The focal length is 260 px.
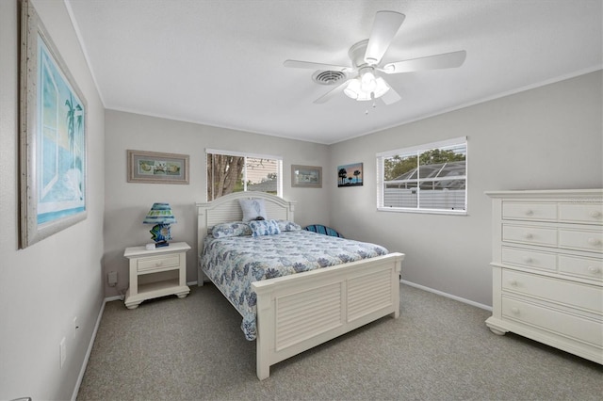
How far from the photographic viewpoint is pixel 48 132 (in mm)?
1145

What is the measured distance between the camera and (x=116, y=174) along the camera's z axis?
10.5 feet

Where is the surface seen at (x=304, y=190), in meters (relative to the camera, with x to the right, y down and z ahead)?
(0.06, -0.19, 4.83)

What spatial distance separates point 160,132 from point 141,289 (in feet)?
6.74

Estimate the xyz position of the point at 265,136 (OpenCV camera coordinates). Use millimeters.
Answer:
(-622, -1107, 4375)

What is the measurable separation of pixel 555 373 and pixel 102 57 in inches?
166

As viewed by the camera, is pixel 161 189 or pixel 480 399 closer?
pixel 480 399

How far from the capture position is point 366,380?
5.87 feet

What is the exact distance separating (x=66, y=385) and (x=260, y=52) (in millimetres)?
2478

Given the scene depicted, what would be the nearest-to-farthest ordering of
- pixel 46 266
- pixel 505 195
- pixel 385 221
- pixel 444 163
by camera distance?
pixel 46 266 → pixel 505 195 → pixel 444 163 → pixel 385 221

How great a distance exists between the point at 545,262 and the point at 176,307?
12.0 feet

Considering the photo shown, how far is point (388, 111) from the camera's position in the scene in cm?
330

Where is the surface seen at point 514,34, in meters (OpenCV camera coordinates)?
(1.47, -1.14, 1.75)

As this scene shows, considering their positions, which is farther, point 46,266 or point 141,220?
point 141,220

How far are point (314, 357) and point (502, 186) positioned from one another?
2613 mm

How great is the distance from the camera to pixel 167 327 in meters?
2.49

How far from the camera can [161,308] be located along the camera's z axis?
2.91 m

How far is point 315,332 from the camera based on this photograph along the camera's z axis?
83.0 inches

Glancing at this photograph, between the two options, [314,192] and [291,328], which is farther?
[314,192]

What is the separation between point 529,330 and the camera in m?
2.19

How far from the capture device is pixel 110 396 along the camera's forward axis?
1.64 metres

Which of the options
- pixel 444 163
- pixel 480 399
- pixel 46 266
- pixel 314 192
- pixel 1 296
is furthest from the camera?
pixel 314 192

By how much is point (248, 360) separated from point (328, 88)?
2.58m
